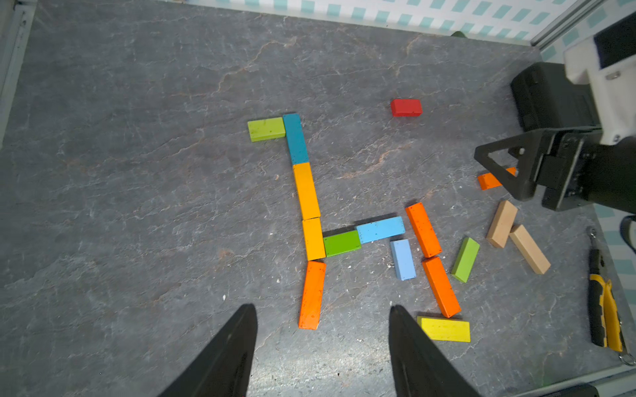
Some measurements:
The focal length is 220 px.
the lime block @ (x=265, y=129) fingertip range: 33.7 centimetres
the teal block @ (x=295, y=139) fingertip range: 32.6 centimetres
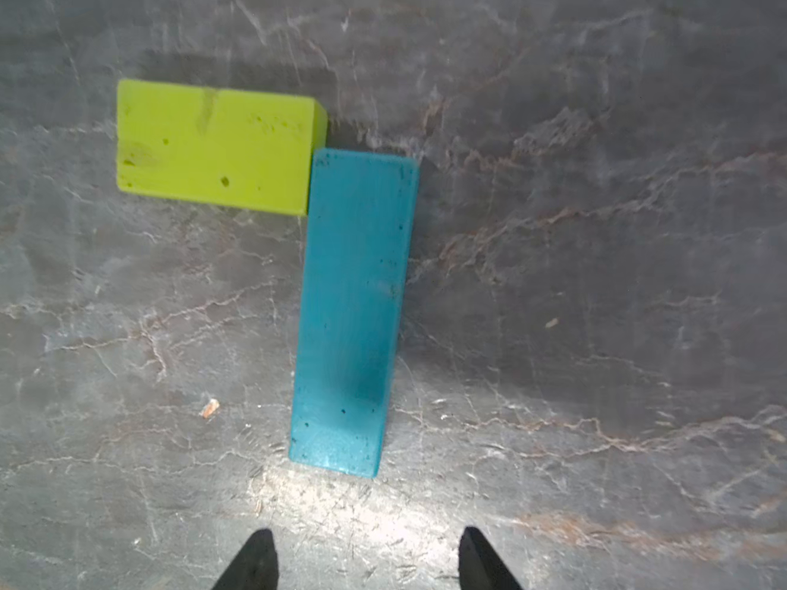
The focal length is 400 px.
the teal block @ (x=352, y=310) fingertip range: 6.2 centimetres
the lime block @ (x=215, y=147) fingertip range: 11.2 centimetres
